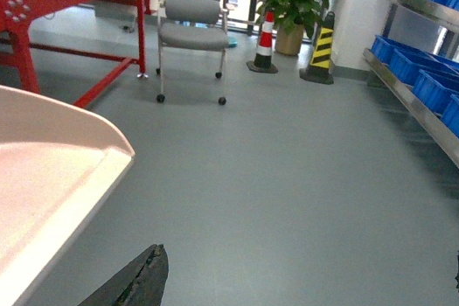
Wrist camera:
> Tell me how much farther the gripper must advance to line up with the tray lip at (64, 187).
5.5 inches
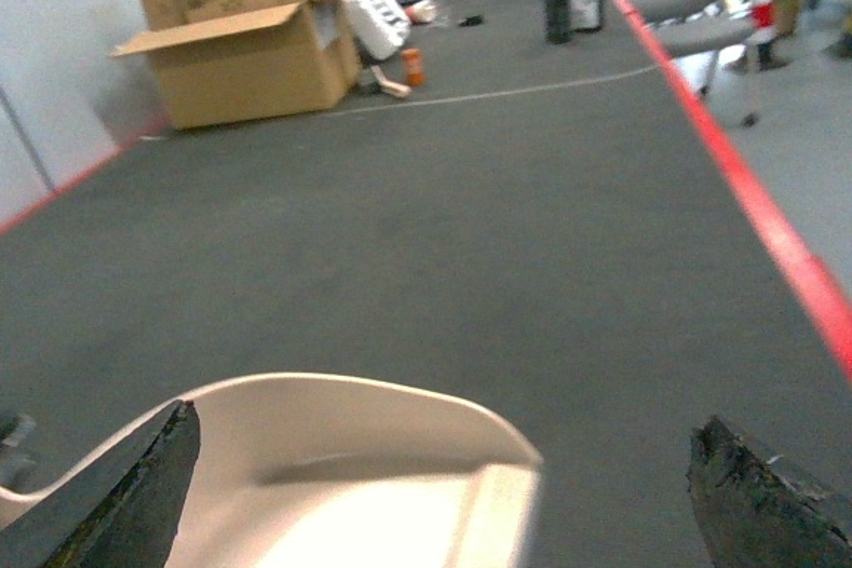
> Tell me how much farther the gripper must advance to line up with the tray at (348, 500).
4.0 inches
